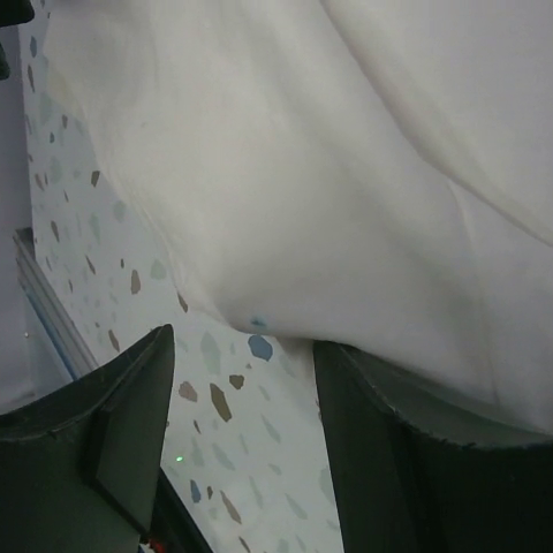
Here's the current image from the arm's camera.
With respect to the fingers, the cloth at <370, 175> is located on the right.
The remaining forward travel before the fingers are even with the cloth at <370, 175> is 1.8 cm.
